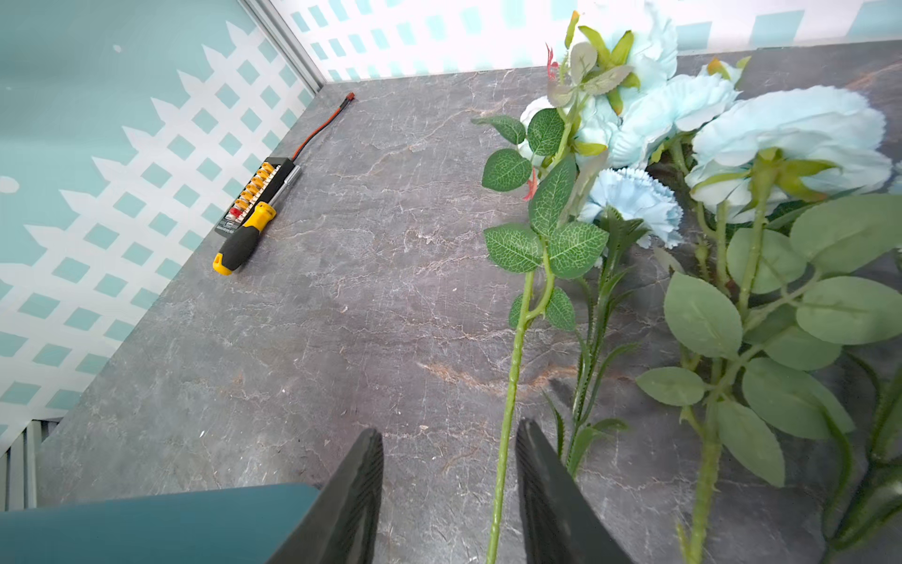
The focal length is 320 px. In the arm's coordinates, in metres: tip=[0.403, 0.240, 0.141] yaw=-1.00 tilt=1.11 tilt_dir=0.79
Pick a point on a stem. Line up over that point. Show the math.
Stem: pixel (527, 285)
Where the gripper would land: (529, 481)
Offset right in the picture ≈ 0.022 m
Offset up in the picture ≈ 0.099 m
Picture right, in the arm's axes = (cos(yaw), sin(yaw)) = (cos(-1.00), sin(-1.00)) = (0.540, -0.841)
Picture up, in the arm's axes = (-sin(yaw), cos(yaw)) = (0.841, 0.540)
Move = offset right × picture right + offset up × picture up = 0.022 × (0.540, -0.841) + 0.099 × (0.841, 0.540) = (0.095, 0.035) m
New position = tip + move = (0.403, 0.240) + (0.095, 0.035) = (0.498, 0.275) m
Distance to move = √(0.095² + 0.035²) = 0.101 m
Lined up already (within 0.02 m)? 0.101 ≥ 0.02, so no
